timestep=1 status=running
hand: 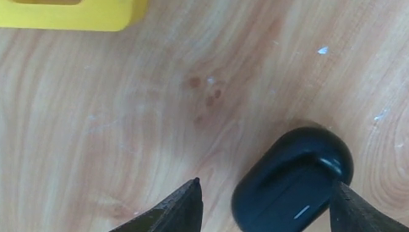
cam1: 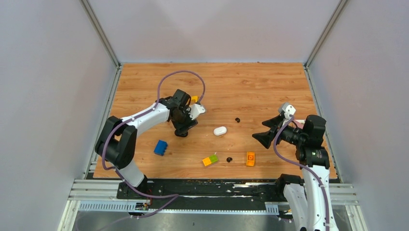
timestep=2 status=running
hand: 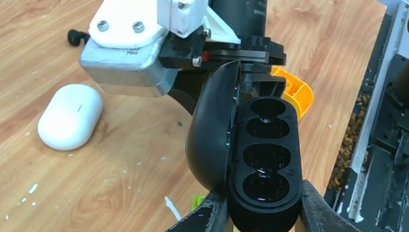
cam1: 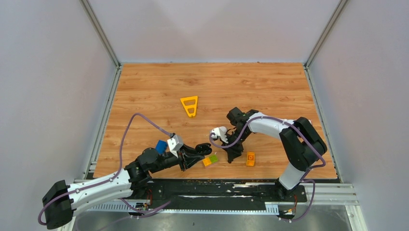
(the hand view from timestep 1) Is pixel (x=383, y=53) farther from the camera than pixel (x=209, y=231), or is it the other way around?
Pixel (x=209, y=231) is further.
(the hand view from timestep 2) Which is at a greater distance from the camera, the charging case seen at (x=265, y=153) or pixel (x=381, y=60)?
That would be pixel (x=381, y=60).
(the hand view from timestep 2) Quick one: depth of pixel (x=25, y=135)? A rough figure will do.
33 cm.
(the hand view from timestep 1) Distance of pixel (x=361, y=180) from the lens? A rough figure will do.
Depth: 17 cm.
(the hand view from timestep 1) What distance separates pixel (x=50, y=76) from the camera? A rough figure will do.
Its depth is about 19 cm.
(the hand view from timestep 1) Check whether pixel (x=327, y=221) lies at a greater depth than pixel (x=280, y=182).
Yes.
